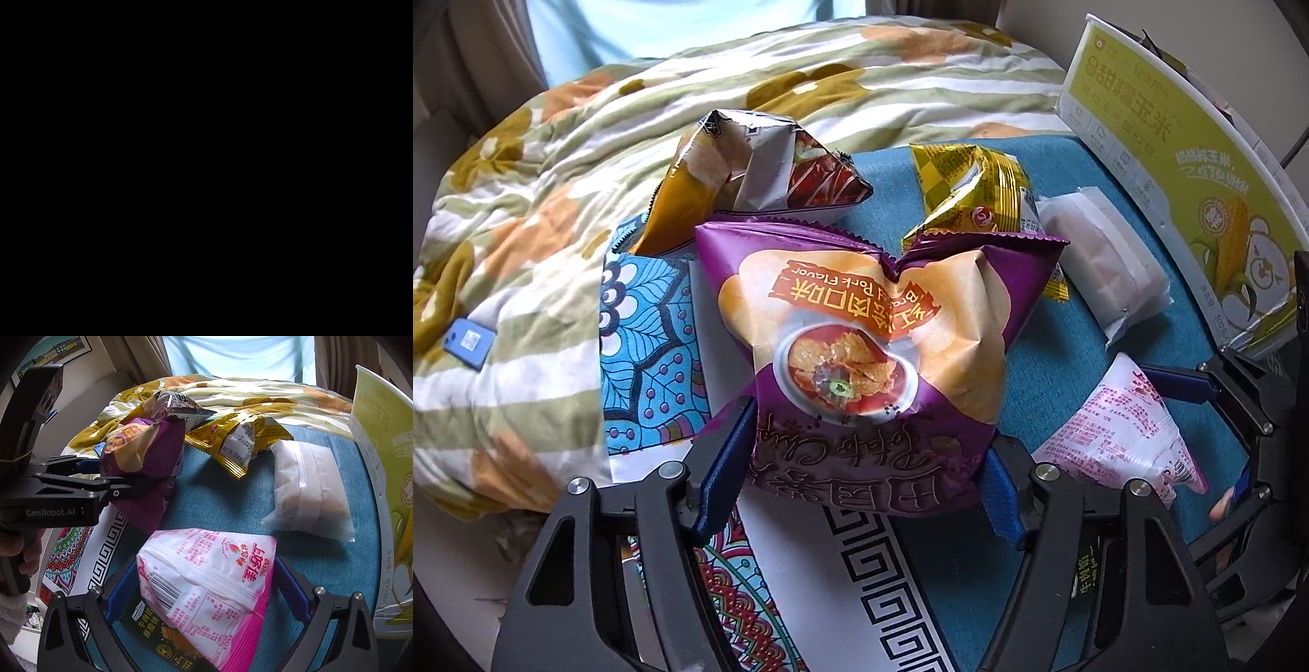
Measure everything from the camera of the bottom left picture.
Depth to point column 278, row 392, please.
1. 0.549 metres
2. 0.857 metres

1. 0.549 metres

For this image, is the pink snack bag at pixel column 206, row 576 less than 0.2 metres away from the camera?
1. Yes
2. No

1. Yes

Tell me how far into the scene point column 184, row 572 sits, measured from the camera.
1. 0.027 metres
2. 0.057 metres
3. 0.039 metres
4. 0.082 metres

4. 0.082 metres

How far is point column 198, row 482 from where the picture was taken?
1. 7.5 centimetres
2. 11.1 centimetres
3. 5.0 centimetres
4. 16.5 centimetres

4. 16.5 centimetres

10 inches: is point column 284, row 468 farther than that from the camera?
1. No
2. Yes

1. No

